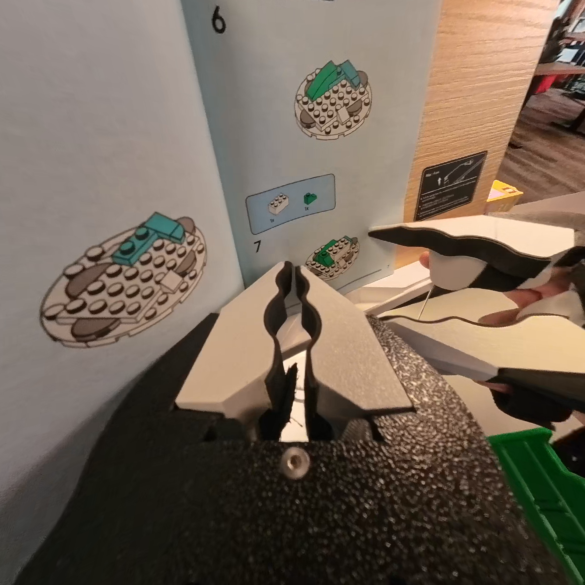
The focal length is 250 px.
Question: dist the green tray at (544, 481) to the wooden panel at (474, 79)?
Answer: 0.302 meters

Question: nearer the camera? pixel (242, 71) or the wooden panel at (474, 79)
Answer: pixel (242, 71)

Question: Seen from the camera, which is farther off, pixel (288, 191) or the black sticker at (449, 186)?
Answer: the black sticker at (449, 186)

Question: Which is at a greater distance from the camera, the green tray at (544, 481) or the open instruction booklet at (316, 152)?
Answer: the green tray

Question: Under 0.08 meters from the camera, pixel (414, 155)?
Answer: no

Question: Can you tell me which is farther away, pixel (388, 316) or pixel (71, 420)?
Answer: pixel (388, 316)

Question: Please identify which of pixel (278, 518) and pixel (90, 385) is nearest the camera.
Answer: pixel (278, 518)

